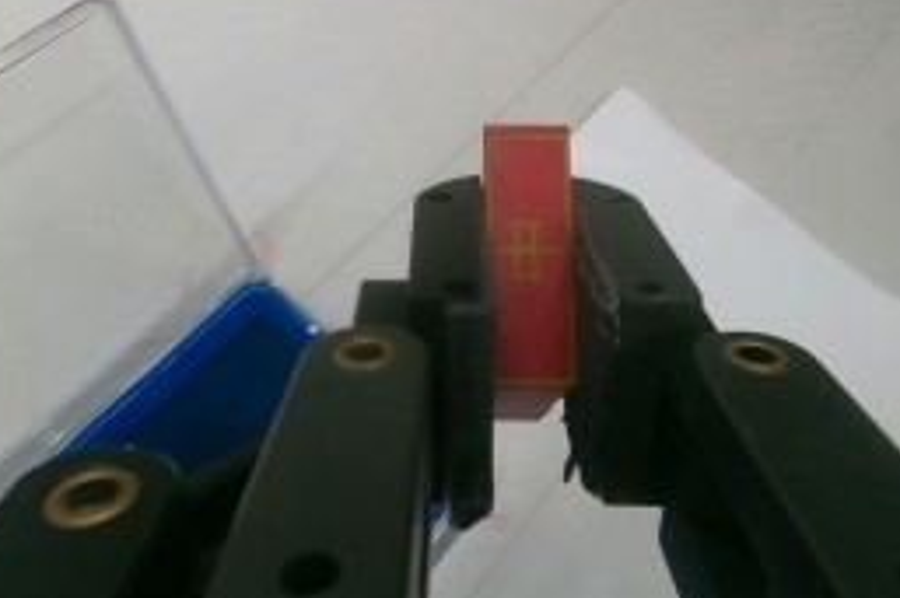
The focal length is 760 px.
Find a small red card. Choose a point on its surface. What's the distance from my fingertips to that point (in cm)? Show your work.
Where the fingertips would meet: at (499, 282), depth ≈ 10.8 cm
Small red card: at (530, 253), depth ≈ 10.4 cm
Forward = object depth - fingertip depth = 10.4 - 10.8 = -0.4 cm
Right of the fingertips ≈ 0.4 cm
Down from the fingertips ≈ -0.4 cm
Total distance = sqrt(forward^2 + right^2 + down^2) = sqrt((-0.4)^2 + 0.4^2 + (-0.4)^2) = 0.7 cm
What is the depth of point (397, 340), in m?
0.082
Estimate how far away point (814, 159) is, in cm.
28.0
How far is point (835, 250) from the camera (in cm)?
26.2
